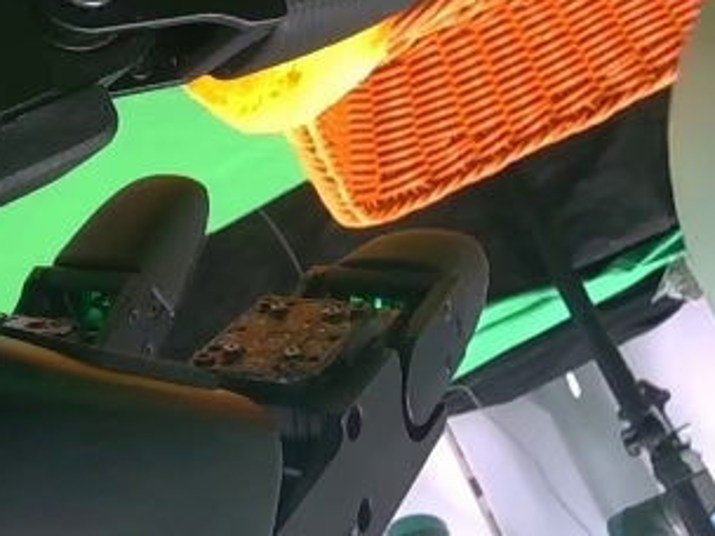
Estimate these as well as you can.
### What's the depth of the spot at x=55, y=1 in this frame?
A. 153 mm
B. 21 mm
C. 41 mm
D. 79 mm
D.

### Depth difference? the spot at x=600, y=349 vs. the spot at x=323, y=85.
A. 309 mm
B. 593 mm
B.

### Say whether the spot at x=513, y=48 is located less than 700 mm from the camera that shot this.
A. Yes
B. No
A.

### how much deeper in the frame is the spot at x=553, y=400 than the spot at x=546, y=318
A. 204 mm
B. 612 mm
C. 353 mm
B.

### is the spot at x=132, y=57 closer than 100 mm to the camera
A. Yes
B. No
A.

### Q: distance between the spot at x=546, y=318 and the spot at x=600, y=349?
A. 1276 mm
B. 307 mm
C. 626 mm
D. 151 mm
D.

